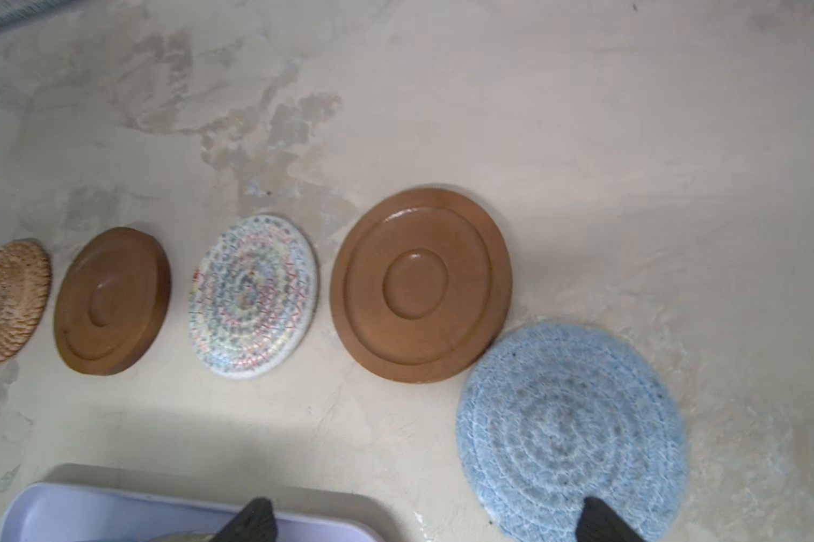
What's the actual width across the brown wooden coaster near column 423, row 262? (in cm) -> Maybe 10.9 cm.
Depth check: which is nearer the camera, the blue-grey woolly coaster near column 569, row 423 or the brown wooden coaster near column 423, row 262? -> the blue-grey woolly coaster
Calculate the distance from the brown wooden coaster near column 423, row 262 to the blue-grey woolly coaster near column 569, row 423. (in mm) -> The distance is about 115 mm.
